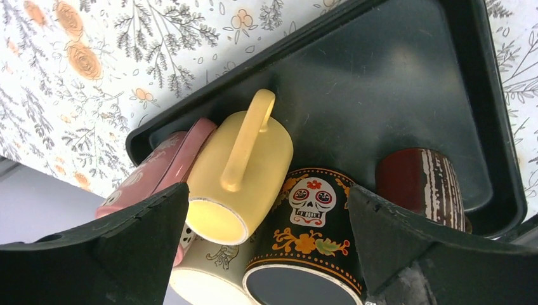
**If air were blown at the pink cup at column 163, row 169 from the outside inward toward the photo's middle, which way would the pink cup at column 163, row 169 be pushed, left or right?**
right

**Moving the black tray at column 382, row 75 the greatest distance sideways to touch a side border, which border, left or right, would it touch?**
left

